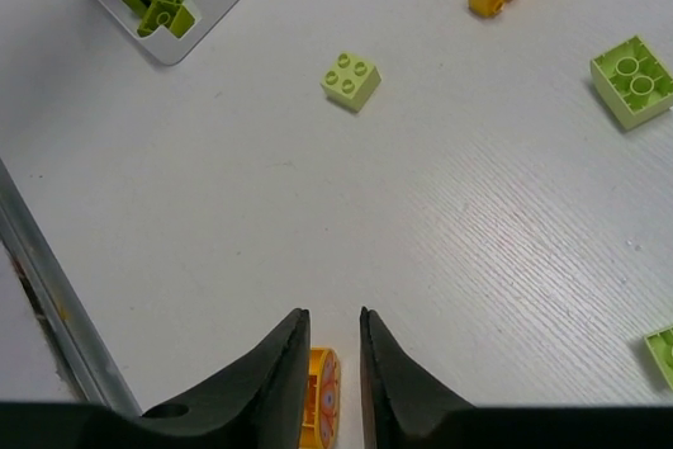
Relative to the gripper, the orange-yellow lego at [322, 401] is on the left.
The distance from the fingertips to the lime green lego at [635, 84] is 27.4 centimetres.
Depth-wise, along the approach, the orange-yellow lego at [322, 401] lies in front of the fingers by 4.5 centimetres.
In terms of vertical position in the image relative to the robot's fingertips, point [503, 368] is further down.
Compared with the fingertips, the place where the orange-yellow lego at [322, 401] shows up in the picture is lower.
